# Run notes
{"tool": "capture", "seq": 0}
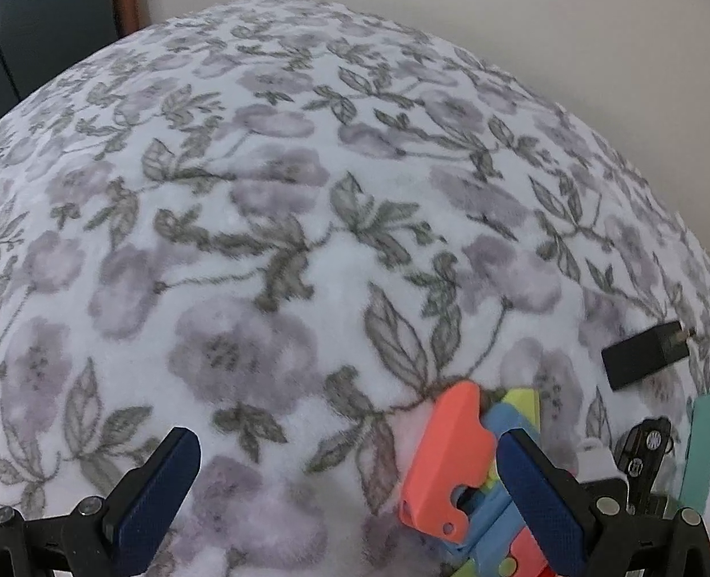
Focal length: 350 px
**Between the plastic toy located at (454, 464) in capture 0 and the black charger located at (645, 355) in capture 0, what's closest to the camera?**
plastic toy

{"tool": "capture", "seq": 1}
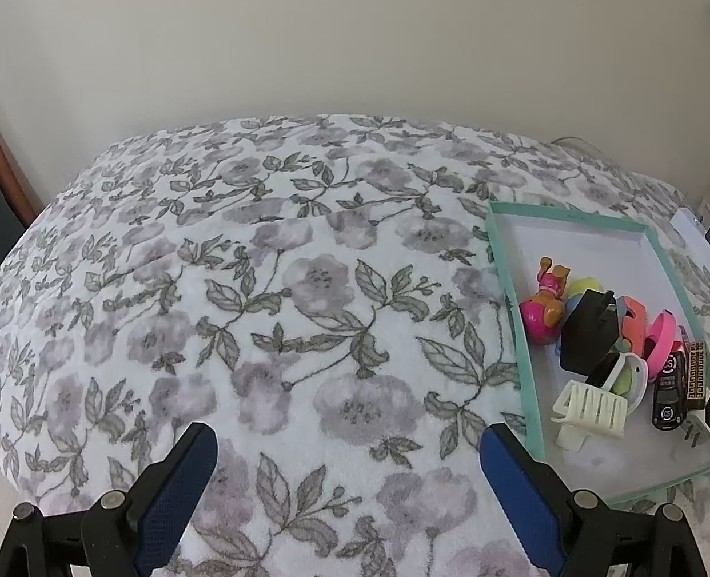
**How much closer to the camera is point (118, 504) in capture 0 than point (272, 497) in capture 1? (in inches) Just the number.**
5.9

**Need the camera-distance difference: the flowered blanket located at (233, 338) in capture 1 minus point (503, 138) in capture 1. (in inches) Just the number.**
-8.1

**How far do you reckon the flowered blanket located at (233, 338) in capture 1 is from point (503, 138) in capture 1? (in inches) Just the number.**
19.5

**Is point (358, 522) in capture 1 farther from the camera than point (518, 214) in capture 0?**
no

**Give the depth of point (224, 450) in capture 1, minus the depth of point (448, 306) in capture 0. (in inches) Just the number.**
1.6

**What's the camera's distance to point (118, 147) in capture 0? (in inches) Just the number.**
9.0

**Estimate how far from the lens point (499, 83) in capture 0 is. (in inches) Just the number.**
14.0

